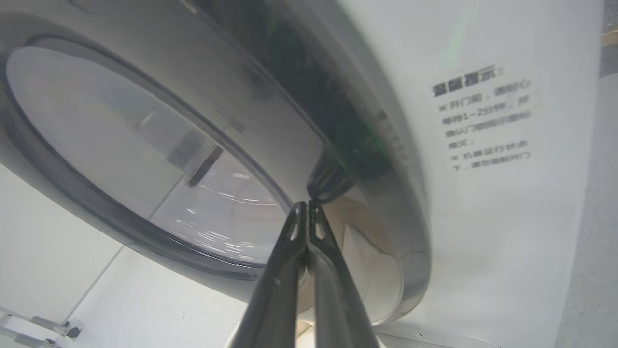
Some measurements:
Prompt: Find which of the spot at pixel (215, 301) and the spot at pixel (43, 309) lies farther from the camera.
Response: spot at pixel (43, 309)

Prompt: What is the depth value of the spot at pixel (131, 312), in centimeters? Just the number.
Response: 103.7

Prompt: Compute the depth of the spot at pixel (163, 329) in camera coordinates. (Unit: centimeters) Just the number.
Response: 85.5

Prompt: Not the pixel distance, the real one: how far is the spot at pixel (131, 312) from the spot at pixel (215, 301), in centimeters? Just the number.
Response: 54.4

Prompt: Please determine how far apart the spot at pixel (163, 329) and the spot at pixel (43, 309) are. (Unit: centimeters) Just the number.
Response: 91.1

